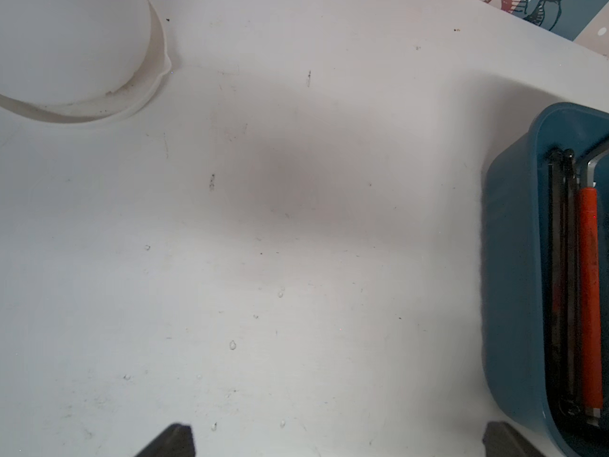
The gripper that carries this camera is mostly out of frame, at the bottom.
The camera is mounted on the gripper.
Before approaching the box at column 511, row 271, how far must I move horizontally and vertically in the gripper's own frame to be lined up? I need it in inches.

Move the gripper 5.0 inches to the right and 1.1 inches down.

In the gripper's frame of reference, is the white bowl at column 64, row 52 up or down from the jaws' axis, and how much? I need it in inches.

Move 4.0 inches up.

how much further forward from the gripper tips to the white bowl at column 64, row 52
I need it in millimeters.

About 123 millimeters along the axis.

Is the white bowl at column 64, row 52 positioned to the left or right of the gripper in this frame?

From what I can see, left.

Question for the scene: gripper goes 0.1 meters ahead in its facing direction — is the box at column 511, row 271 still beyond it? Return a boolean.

True

